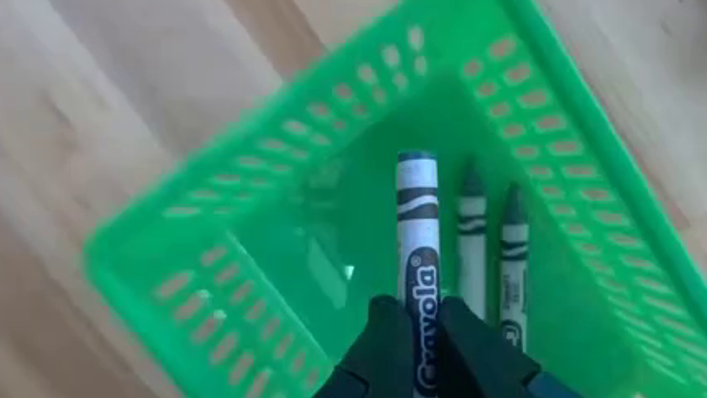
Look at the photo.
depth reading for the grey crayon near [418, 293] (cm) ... 9.8
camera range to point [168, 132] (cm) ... 17.4
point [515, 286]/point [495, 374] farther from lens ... point [515, 286]
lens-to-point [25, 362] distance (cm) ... 18.7
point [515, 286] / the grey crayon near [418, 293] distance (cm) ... 8.0
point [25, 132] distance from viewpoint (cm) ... 17.6
